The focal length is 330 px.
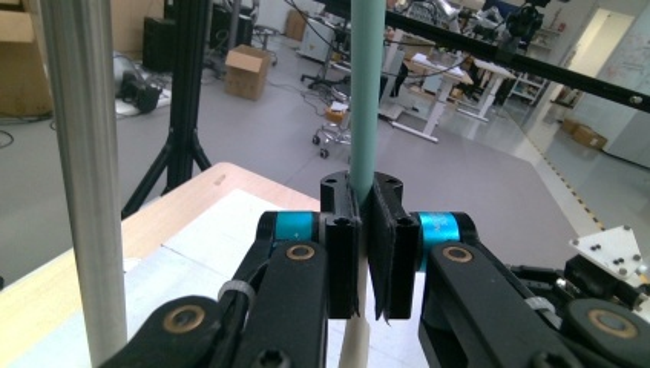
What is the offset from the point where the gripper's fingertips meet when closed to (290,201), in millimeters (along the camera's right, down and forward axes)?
(-78, 27, 547)

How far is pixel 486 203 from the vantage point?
250.1cm

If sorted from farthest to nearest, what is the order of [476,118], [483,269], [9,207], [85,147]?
1. [476,118]
2. [9,207]
3. [85,147]
4. [483,269]

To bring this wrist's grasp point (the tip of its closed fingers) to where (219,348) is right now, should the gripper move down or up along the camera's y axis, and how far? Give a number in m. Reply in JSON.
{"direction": "down", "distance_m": 0.019}

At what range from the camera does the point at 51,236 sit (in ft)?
3.987

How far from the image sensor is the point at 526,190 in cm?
297.0

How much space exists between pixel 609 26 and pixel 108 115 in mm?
7312

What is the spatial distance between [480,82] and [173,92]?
532.7cm

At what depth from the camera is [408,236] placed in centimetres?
8.0

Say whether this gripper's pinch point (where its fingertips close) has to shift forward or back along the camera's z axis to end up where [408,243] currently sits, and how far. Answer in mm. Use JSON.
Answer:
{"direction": "back", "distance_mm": 34}

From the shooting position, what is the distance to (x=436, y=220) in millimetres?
84

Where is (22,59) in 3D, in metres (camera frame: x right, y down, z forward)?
(-1.460, -0.603, 1.594)

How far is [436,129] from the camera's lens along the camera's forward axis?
3.826 meters

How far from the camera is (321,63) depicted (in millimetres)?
5181

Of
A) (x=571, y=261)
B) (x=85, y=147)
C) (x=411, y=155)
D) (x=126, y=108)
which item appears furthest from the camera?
(x=411, y=155)

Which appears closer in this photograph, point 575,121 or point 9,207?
point 9,207

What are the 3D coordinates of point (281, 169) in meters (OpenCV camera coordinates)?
(-0.275, -0.092, 2.093)

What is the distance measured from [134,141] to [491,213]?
7.801 feet

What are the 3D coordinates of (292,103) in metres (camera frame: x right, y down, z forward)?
(-0.323, -0.784, 3.239)

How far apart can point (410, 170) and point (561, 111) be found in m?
4.919

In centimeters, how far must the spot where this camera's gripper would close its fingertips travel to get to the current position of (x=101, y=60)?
10.0

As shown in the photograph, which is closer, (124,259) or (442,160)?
(124,259)

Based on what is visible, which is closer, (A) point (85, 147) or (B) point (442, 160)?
(A) point (85, 147)

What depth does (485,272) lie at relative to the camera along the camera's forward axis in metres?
0.065

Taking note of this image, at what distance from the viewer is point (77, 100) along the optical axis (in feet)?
0.378

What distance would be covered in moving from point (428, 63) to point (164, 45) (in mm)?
2396

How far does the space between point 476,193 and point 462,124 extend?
6.726 feet
